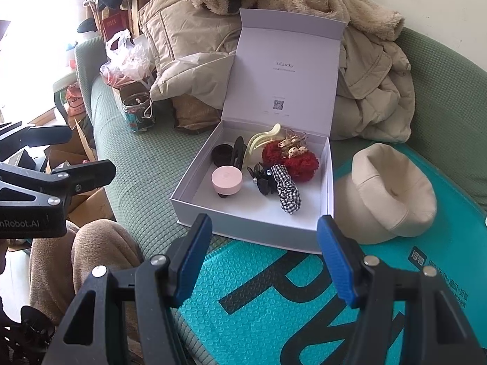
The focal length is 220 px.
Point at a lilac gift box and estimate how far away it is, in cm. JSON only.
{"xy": [285, 68], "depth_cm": 41.3}
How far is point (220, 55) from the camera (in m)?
0.403
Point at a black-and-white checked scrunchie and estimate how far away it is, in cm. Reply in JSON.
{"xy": [289, 196], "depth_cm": 32.8}
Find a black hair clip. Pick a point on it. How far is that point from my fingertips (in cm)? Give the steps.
Where the fingertips would meet: pixel (264, 220), depth: about 12.9 cm
Black hair clip: pixel (262, 177), depth: about 36.5 cm
Ahead = object depth - fingertip depth = 36.5 - 12.9 = 23.6 cm
Right of the fingertips: about -0.2 cm
Down from the fingertips: about -0.9 cm
Straight-line distance = sqrt(ahead^2 + right^2 + down^2) = sqrt(23.6^2 + (-0.2)^2 + (-0.9)^2) = 23.6 cm
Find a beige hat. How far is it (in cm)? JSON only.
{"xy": [386, 200], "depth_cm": 27.2}
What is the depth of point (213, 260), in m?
0.268
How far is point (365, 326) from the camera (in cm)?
4.2
